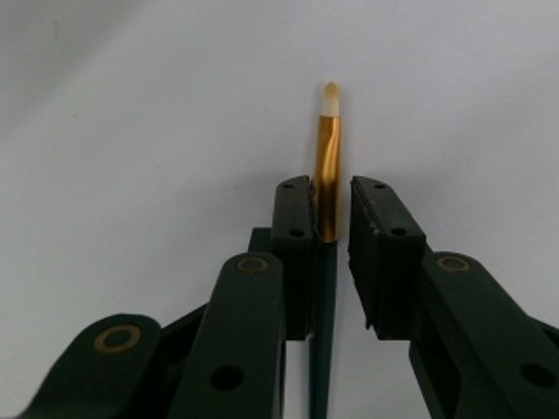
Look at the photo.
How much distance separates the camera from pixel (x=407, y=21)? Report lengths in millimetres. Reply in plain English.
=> Roughly 97 mm from the viewpoint.
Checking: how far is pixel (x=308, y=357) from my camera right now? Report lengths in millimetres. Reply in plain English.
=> The depth is 129 mm.
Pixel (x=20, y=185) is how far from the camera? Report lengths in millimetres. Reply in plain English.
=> About 114 mm from the camera.
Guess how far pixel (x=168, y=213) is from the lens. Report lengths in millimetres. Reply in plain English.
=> 115 mm, roughly.
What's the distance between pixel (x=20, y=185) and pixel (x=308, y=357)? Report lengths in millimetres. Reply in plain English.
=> Close to 103 mm.
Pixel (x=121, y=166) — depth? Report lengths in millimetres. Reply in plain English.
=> 111 mm from the camera.
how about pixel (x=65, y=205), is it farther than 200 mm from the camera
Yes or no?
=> no
